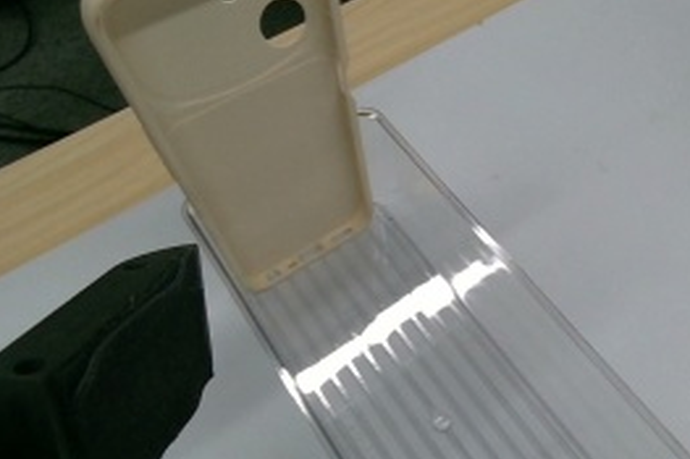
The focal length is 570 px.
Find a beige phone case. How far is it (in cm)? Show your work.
Position in the image: (237, 93)
Edges: (156, 144), (342, 36)
Apparent span = √((342 − 156)² + (144 − 36)²) = 215 px
Real span ≈ 8.0 cm
Distance from the camera = focal length × real span ÷ apparent span = 570 × 8.0 ÷ 215 = 21.2 cm
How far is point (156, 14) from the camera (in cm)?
17.8
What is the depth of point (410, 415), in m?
0.271
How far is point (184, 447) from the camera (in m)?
0.263
